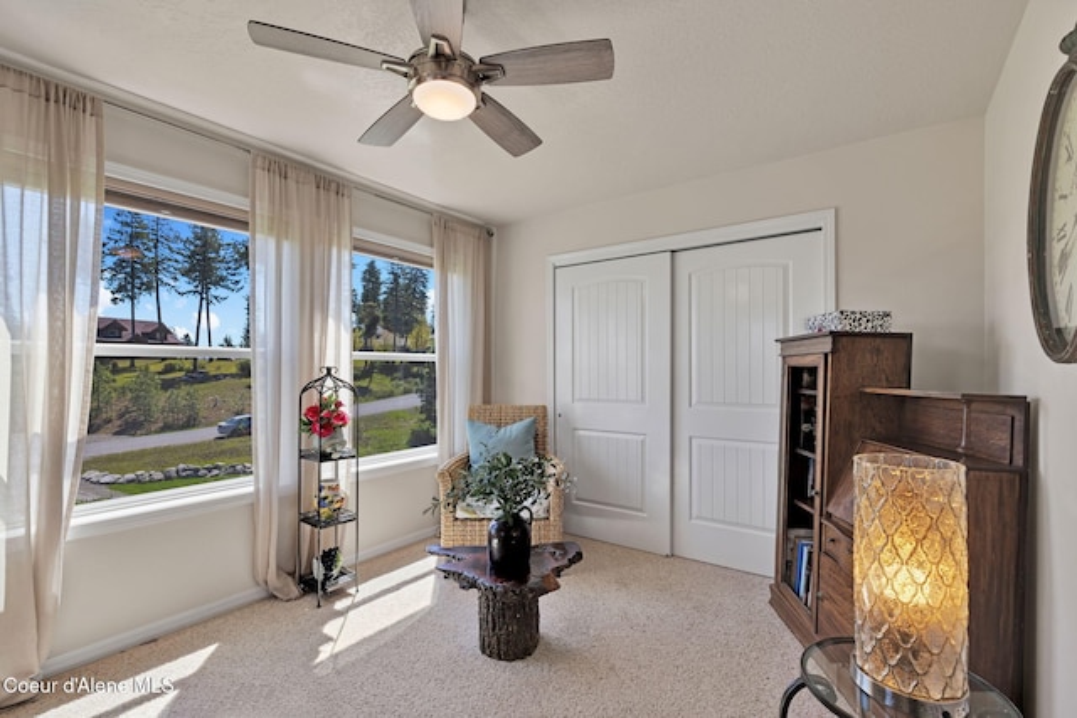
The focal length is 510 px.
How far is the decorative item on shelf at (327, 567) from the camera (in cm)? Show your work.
Opposite edges: (329, 547), (329, 582)
Real size ≈ 19.5 cm
Size in the image = 582 − 547 = 35 px
Distance = focal length × real size / size in the image = 510 × 19.5 / 35 = 284.1 cm
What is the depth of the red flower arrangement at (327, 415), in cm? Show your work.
Opposite edges: (302, 430), (344, 404)
Real size ≈ 27.5 cm
Size in the image = √((344 − 302)² + (430 − 404)²) = 49 px
Distance = focal length × real size / size in the image = 510 × 27.5 / 49 = 286.2 cm
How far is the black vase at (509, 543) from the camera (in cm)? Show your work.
Opposite edges: (511, 513), (511, 582)
Real size ≈ 29.9 cm
Size in the image = 582 − 513 = 69 px
Distance = focal length × real size / size in the image = 510 × 29.9 / 69 = 221.0 cm
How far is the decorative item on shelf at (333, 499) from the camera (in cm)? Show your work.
Opposite edges: (327, 479), (327, 520)
Real size ≈ 23.7 cm
Size in the image = 520 − 479 = 41 px
Distance = focal length × real size / size in the image = 510 × 23.7 / 41 = 294.8 cm
